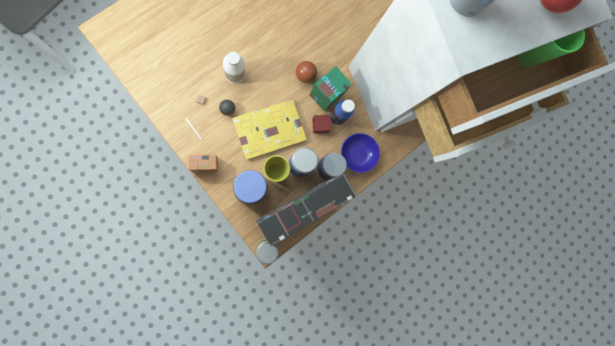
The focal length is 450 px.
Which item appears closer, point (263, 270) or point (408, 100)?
point (408, 100)

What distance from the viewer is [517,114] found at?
1031 millimetres

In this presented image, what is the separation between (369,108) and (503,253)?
1266mm

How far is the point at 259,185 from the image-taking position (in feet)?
3.57

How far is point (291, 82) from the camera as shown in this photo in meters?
1.24

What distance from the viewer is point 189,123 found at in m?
1.19

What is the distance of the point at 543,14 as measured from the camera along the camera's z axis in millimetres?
781

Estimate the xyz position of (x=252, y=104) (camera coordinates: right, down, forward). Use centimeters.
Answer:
(-14.9, -18.8, 122.0)

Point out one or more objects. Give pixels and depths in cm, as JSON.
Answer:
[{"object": "box", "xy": [305, 209], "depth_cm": 93.0}, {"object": "ball", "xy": [226, 107], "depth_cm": 116.7}, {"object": "bottle", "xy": [234, 68], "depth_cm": 111.1}, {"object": "jar", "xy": [331, 166], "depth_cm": 113.6}]

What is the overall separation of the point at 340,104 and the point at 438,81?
35.8 centimetres

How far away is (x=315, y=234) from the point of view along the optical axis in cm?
198.4

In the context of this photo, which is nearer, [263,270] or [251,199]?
[251,199]

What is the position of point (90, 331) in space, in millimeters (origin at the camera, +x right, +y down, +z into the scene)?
(-888, 647, 1832)

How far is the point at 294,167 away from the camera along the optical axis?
3.611ft

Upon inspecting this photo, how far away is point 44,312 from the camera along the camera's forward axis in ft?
5.96

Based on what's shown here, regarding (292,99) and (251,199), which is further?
(292,99)

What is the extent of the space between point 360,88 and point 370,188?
0.86 metres

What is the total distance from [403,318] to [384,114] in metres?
1.20
